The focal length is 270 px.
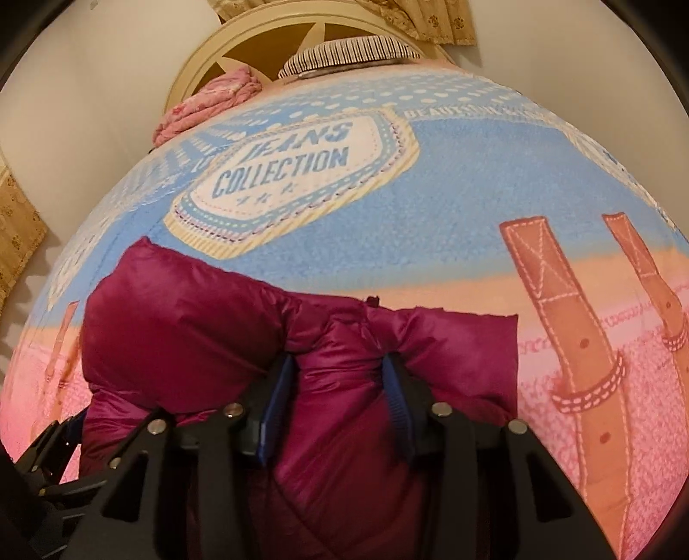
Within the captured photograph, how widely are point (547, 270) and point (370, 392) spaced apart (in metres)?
0.140

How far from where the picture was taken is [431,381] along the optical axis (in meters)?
0.109

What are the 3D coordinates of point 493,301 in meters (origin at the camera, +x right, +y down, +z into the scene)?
(0.089, 0.004, 0.133)

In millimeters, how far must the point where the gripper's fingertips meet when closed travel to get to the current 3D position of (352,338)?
23

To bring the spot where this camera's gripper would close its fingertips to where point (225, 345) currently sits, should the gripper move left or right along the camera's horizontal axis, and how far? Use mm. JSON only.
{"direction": "left", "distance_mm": 47}

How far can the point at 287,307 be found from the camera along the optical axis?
115 mm

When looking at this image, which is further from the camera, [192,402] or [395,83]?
[395,83]

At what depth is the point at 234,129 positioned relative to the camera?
0.503 meters

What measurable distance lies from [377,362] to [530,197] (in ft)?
0.656

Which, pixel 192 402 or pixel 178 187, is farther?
pixel 178 187

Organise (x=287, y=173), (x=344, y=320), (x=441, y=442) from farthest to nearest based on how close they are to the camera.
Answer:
(x=287, y=173) > (x=344, y=320) > (x=441, y=442)

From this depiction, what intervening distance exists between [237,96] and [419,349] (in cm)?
126.3

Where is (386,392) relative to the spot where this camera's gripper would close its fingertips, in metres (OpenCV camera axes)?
(0.018, 0.004, -0.028)

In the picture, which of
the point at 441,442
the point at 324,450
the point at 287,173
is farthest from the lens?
the point at 287,173

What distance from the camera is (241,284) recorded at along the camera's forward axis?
4.23 inches

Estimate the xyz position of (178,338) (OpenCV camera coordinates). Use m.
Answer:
(-0.063, 0.018, 0.091)

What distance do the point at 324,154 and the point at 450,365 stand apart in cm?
27.4

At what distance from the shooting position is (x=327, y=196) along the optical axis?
0.746 feet

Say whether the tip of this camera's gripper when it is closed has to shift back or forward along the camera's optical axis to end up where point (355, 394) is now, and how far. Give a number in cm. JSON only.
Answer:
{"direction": "back", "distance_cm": 2.7}

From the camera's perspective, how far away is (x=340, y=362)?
11.0cm

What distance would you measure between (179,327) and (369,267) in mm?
116

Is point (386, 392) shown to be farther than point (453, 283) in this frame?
No

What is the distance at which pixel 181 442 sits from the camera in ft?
0.200

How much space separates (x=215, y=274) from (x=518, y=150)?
33.2 centimetres

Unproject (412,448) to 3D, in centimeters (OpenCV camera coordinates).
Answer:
(2.1, 4.4, 6.4)

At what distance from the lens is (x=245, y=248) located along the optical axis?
20.9cm

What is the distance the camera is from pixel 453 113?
313mm
